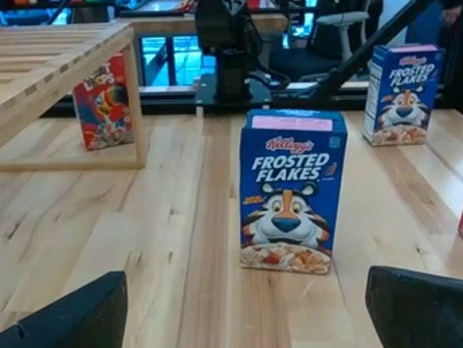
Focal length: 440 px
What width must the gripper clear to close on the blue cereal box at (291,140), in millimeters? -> Probably around 74 millimeters.
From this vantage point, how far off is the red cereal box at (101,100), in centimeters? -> Roughly 59.8 centimeters from the viewpoint.
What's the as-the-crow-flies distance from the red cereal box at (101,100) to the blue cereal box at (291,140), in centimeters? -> I'd say 36.5 centimeters.
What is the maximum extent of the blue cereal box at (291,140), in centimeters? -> Approximately 13.1 centimeters.
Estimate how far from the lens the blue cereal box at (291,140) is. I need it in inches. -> Roughly 12.4 inches.
